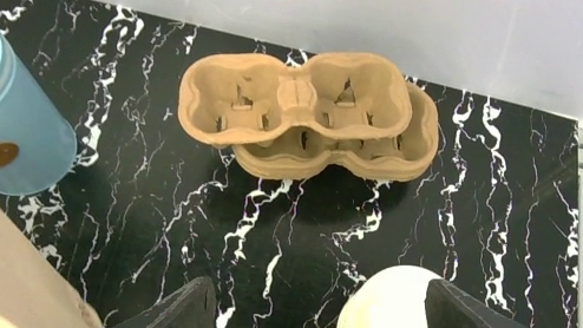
Operator: Using clock directions with 12 straight ahead, is the light-blue cup nearer 3 o'clock or 9 o'clock for someone in front of the camera facing it?
Robot: 3 o'clock
Operator: Should someone push the brown pulp cup carrier at pixel <240, 99> leftward, as the camera sees it, to bring it within the gripper's reach?
Robot: no
Operator: Is the brown pulp cup carrier at pixel <240, 99>'s pixel column index in the image higher than the light-blue cup's?
Robot: yes
